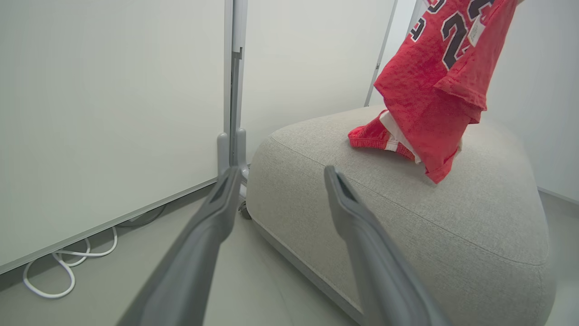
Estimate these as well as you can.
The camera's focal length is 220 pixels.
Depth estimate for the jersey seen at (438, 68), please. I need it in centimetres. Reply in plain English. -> Seen from the camera, the jersey seen at (438, 68) lies at a depth of 29.9 cm.
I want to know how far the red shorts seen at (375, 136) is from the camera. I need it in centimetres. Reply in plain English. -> The camera sees the red shorts seen at (375, 136) at a depth of 41.8 cm.
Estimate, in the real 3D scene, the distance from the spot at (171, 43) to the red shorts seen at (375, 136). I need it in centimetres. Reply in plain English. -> As the crow flies, the spot at (171, 43) to the red shorts seen at (375, 136) is 50.7 cm.
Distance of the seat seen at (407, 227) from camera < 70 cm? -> Yes
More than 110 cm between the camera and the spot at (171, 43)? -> No
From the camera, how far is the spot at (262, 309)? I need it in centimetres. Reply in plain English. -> The estimated depth of the spot at (262, 309) from the camera is 49.4 cm.
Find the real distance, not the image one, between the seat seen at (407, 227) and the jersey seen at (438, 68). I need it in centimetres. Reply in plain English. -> The Euclidean distance from the seat seen at (407, 227) to the jersey seen at (438, 68) measures 22.9 cm.
